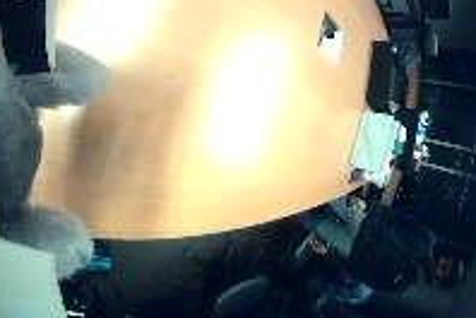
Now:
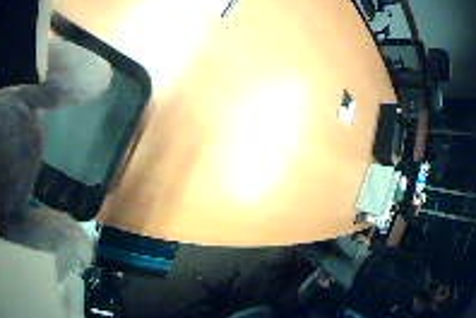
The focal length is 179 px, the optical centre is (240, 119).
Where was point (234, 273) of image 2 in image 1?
[226, 242]
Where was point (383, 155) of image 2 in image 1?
[377, 100]
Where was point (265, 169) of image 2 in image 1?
[209, 126]
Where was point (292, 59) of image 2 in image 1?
out of view
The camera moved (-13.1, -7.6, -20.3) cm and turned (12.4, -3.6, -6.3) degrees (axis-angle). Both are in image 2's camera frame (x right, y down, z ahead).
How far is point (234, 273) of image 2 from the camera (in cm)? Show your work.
In image 1: (226, 242)
Lens distortion: too large to triangulate
Depth ≈ 142.8 cm
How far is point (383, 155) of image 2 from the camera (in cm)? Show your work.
In image 1: (377, 100)
Lens distortion: too large to triangulate
Depth ≈ 99.3 cm
